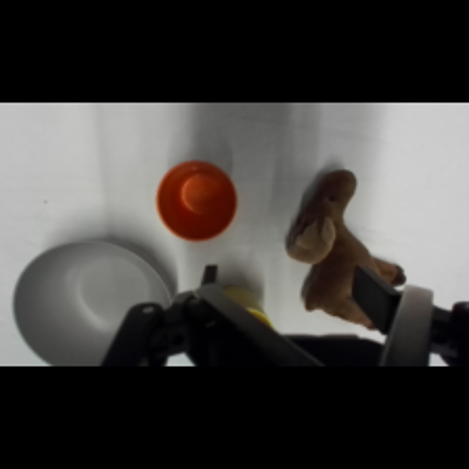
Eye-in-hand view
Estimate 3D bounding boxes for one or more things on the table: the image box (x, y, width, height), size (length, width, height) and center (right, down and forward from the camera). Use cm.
1. brown plush toy: [287, 172, 119, 157]; [18.9, 13.1, 5.9]; [13.2, 3.1, 32.9] cm
2. orange cup: [157, 161, 80, 80]; [8.2, 8.1, 6.5]; [-4.1, -4.1, 29.7] cm

